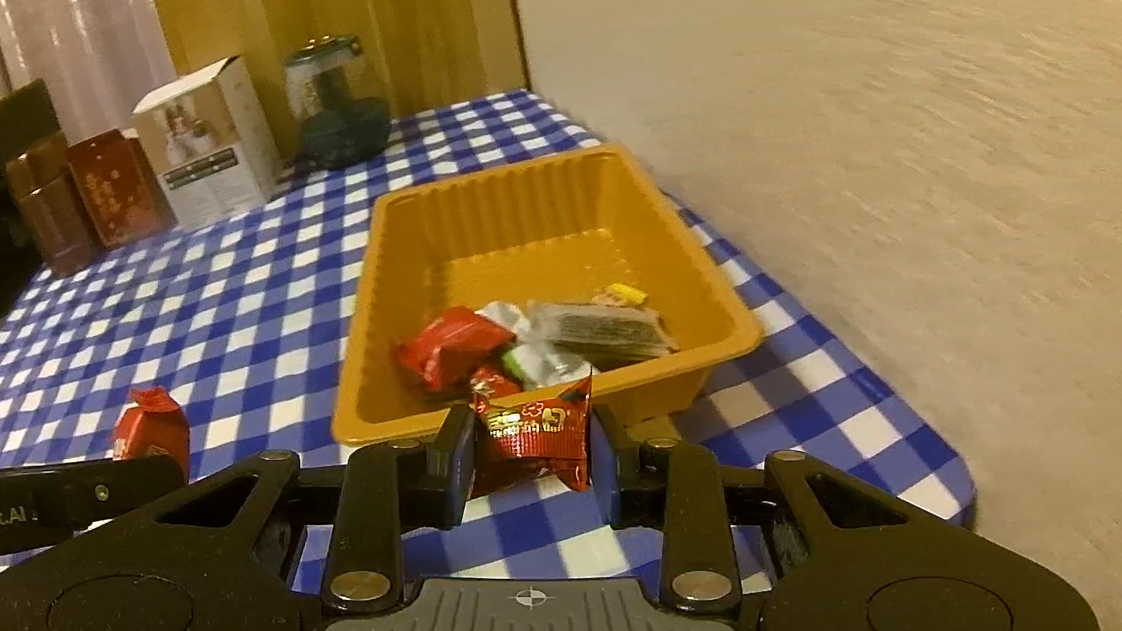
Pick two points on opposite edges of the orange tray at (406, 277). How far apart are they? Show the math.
Physical size ≈ 22.5 cm
Edge pixels: (354, 305), (726, 278)
Size in pixels = √((726 - 354)² + (305 - 278)²) = 373 px
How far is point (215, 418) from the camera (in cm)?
38.5
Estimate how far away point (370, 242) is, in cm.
42.2
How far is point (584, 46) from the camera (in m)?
0.63
